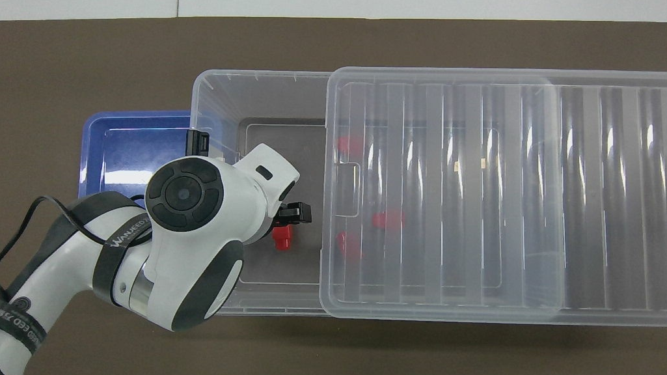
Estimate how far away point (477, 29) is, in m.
0.89
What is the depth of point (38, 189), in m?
0.87
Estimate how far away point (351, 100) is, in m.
0.70
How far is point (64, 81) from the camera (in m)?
0.88
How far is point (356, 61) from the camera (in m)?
0.89
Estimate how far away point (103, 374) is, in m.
0.81
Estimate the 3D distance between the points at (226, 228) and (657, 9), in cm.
97.0
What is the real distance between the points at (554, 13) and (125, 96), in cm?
87.4
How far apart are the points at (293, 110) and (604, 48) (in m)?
0.63
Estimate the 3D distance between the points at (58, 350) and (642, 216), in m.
1.02
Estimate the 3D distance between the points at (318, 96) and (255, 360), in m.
0.52
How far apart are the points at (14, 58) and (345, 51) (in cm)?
66.4
